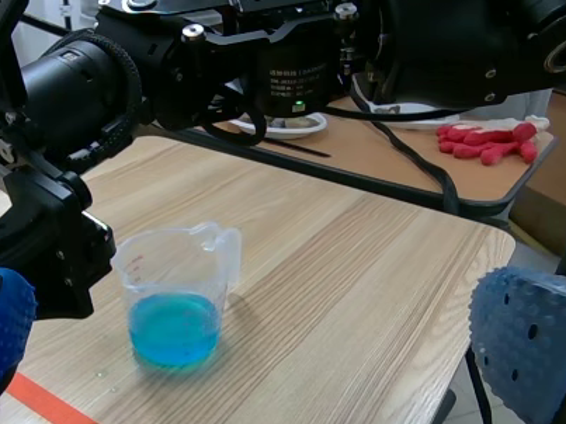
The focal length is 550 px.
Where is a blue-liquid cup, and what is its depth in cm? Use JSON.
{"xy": [163, 285], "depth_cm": 40.5}
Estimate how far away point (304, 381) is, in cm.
43.6
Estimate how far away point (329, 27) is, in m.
0.27
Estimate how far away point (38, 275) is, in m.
0.22
